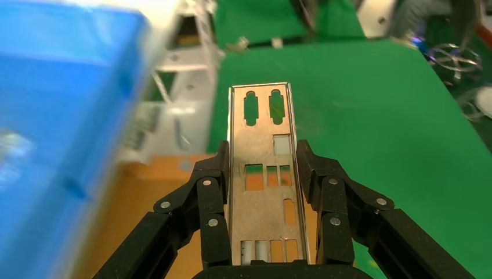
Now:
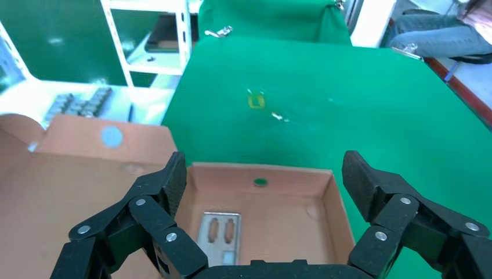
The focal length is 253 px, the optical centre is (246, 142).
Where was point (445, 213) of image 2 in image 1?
on the gripper
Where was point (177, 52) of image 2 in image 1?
[196, 47]
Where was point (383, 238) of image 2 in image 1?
on the gripper
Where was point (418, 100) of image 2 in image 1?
[410, 92]
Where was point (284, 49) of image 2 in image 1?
[294, 55]
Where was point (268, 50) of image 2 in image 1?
[281, 59]
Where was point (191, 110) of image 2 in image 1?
hidden
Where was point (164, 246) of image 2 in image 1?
on the gripper
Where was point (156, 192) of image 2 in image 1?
on the gripper
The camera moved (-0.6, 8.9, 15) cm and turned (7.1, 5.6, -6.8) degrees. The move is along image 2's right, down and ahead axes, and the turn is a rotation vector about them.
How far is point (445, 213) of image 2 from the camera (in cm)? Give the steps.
Same point in image 1: it moves with the camera, so can't triangulate
Depth by eye ≈ 9.9 cm
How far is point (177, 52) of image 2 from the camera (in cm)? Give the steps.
Same point in image 1: (196, 47)
Lens distortion: small
Corrected for the turn = (196, 47) rotated by (-7.1, -5.6, 6.8) degrees = (182, 73)
Shift in y = 73 - 52 = 21 px
Pixels from centre = 73 - 142 = -69 px
Depth = (focal length * move down - pixels from centre * move ahead) / shift = (253 * 8.9 - (-69) * 15) / 21 = (2251.7 - (-1035)) / 21 = 3286.7 / 21 = 156.5 cm
